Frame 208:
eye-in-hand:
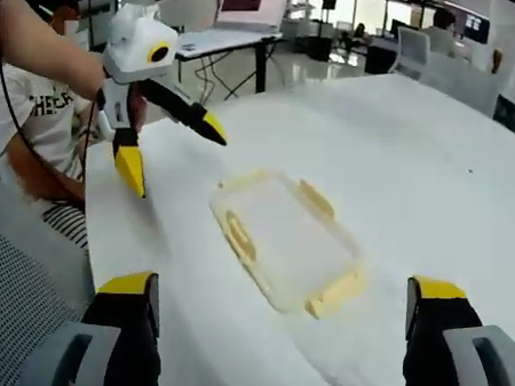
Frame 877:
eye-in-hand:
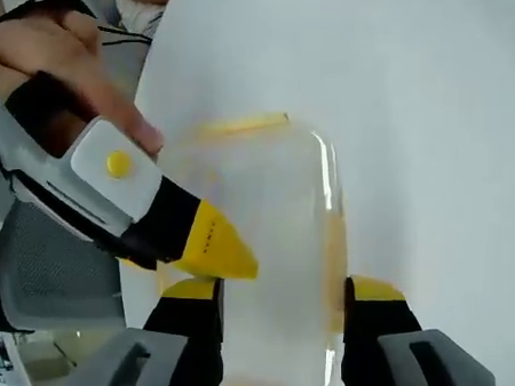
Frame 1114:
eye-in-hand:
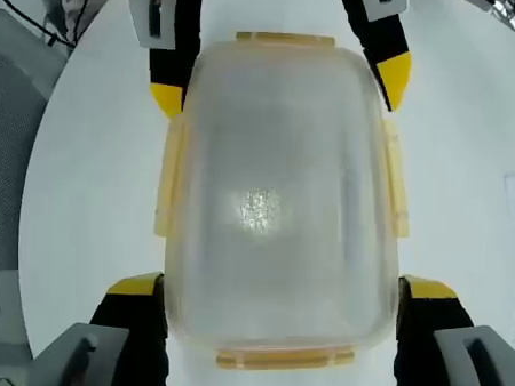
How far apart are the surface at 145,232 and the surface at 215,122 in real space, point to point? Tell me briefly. Around 10.4 cm.
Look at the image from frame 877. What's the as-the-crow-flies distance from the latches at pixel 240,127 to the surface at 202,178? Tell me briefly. 6.2 cm or so.
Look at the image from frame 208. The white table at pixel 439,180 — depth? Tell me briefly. It's about 32.5 cm away.
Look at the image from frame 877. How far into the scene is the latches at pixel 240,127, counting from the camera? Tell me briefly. It's roughly 22.8 cm from the lens.
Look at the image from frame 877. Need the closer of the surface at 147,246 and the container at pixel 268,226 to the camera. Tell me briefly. The nearer one is the surface at 147,246.
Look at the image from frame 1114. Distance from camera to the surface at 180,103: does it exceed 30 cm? no
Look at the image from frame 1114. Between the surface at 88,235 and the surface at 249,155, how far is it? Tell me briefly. Looks like 16.1 cm.
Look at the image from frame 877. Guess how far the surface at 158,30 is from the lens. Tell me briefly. I'd say 32.5 cm.
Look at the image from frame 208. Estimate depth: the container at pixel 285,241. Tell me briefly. Somewhere near 25.7 cm.
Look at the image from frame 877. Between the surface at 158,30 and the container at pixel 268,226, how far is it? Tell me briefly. Around 37.8 cm.
